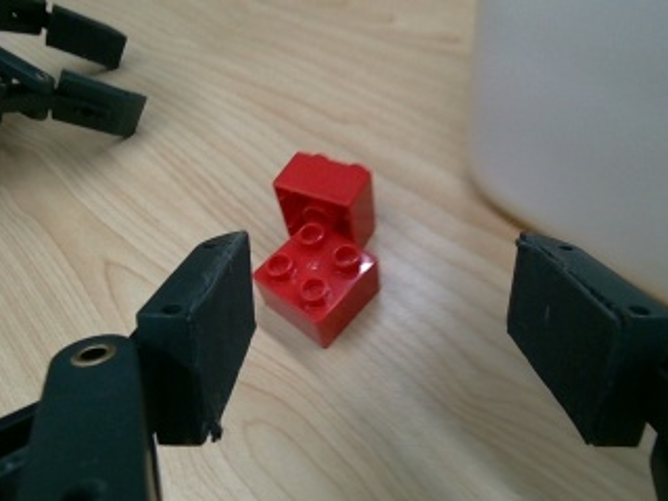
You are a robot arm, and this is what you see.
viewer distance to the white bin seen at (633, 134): 4in.
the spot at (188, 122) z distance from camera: 10in.
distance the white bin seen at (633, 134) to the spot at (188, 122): 8in.
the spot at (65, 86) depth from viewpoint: 8in.
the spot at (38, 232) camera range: 8in.
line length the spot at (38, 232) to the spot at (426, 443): 8in.
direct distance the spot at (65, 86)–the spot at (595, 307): 9in.
